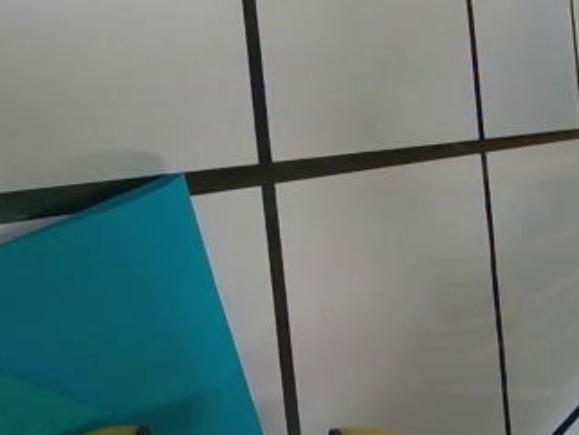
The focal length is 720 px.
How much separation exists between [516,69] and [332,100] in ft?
0.357

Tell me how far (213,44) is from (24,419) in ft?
0.221

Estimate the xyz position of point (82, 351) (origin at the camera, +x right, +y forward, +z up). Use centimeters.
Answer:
(-2.9, 9.7, -1.8)

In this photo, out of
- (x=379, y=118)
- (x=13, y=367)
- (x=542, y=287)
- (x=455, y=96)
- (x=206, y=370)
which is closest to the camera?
(x=13, y=367)

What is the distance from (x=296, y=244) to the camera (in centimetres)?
13.8

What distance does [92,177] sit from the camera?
0.328ft

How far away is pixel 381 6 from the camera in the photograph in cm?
16.7

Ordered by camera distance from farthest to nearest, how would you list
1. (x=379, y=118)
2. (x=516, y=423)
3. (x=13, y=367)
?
(x=516, y=423) > (x=379, y=118) > (x=13, y=367)

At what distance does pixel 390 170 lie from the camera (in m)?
0.167

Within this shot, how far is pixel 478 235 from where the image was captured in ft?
0.676

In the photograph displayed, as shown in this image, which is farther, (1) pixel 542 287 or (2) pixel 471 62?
(1) pixel 542 287

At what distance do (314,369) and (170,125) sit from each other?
58mm

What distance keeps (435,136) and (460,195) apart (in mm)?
20

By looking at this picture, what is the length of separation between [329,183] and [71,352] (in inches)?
2.71

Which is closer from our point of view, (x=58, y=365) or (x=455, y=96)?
(x=58, y=365)

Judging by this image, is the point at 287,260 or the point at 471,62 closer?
the point at 287,260

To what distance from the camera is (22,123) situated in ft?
0.300

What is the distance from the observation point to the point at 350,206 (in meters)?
0.153

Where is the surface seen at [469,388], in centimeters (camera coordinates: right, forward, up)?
(4.8, 19.8, -4.6)

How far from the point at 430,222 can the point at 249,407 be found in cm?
7.8

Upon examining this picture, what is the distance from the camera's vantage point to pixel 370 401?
0.157m

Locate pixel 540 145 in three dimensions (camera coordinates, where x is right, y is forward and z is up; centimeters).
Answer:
(8.5, 25.0, 2.5)

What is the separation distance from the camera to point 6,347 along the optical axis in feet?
0.290
